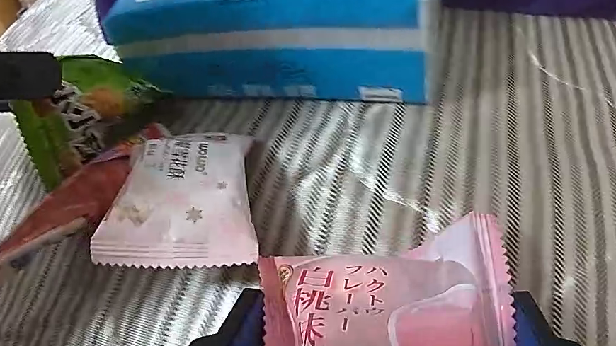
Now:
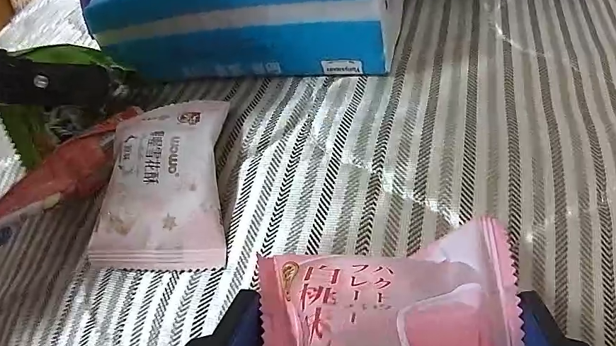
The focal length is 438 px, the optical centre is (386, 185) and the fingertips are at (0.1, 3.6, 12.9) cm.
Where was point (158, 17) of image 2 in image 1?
[186, 32]
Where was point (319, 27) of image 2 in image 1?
[360, 53]
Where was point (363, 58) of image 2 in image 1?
[403, 86]
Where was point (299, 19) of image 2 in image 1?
[339, 44]
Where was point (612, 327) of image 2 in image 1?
out of view
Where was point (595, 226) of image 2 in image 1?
out of view
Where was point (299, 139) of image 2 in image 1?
[339, 171]
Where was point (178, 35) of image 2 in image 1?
[206, 52]
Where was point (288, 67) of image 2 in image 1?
[323, 91]
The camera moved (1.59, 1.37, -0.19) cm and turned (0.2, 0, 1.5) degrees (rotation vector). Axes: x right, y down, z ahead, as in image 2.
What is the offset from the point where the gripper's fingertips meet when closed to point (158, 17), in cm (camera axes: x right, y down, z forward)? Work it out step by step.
Match in image 1: (186, 32)
Lens distortion: too large to triangulate
Depth: about 17.1 cm
Right of the camera: about -10.5 cm
Down from the camera: about -7.8 cm
From the fingertips = (right, down, depth) - fingertips = (-10.5, -7.8, 17.1) - (0.1, 3.6, 12.9) = (-10.6, -11.4, 4.2) cm
Between the fingers? no
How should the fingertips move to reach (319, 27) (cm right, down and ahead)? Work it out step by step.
Match in image 1: (360, 53)
Lens distortion: too large to triangulate
Depth: about 16.8 cm
Right of the camera: about -2.7 cm
Down from the camera: about -6.4 cm
From the fingertips = (right, down, depth) - fingertips = (-2.7, -6.4, 16.8) - (0.1, 3.6, 12.9) = (-2.8, -10.0, 3.9) cm
Between the fingers? no
